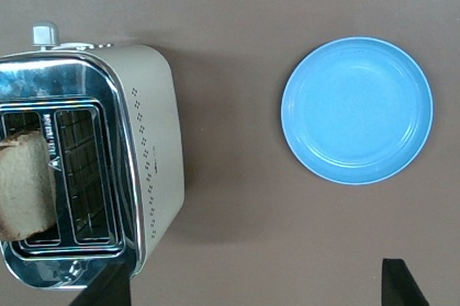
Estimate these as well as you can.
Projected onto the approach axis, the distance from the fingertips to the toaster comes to 241 millimetres.
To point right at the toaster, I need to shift 165 millimetres to the left and 46 millimetres up.
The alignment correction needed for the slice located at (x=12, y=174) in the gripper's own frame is 245 millimetres to the left and 20 millimetres down.
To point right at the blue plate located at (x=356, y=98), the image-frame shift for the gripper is up.
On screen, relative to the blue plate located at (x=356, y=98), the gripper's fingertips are lower.
